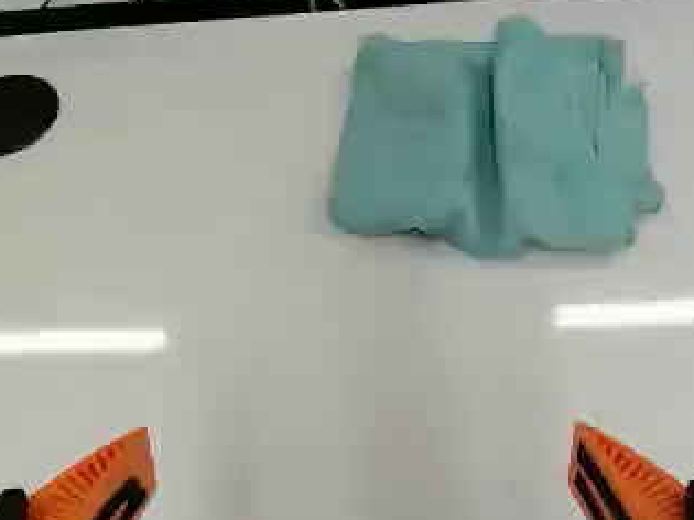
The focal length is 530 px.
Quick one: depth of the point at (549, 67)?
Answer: ~416mm
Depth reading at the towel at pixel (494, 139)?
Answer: ~391mm
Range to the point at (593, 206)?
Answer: ~366mm
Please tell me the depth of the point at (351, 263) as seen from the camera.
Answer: ~368mm
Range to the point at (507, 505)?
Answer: ~278mm
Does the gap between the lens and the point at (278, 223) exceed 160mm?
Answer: Yes
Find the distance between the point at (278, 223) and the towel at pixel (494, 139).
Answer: ~167mm
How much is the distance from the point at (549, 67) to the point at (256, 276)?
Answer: ~273mm
